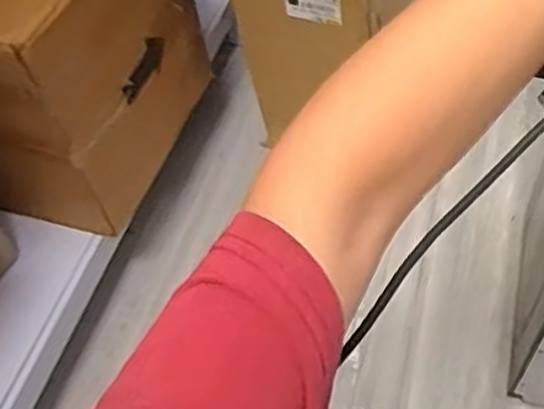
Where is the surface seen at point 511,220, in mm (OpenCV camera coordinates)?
(382, 27, 1094)

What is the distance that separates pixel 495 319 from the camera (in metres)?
1.026

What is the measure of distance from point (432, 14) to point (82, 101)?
24.35 inches

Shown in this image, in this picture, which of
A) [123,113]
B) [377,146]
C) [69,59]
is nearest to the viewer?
[377,146]

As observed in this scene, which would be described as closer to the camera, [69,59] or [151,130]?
[69,59]

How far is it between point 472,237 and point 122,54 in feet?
1.884

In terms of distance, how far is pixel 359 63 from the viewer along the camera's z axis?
0.281 meters

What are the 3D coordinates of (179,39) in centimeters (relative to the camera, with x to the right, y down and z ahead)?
(-12.0, -22.6, 100.7)

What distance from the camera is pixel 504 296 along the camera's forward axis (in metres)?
1.043

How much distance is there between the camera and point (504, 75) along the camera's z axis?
10.83 inches

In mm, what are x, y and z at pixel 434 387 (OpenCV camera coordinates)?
(226, 255, 982)

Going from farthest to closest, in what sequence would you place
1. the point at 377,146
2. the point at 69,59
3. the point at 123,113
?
the point at 123,113 → the point at 69,59 → the point at 377,146

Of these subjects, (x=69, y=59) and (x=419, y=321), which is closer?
(x=69, y=59)

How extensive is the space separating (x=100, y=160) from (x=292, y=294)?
2.266 ft

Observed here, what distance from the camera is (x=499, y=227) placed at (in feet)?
3.581

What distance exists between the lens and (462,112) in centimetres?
27.5

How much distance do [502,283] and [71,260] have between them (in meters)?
0.616

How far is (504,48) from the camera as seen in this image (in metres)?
0.268

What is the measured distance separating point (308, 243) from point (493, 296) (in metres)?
0.850

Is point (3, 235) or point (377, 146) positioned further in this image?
point (3, 235)

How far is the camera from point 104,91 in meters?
0.863

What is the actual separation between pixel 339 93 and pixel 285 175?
0.038 meters

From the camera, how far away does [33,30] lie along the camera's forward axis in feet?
2.437
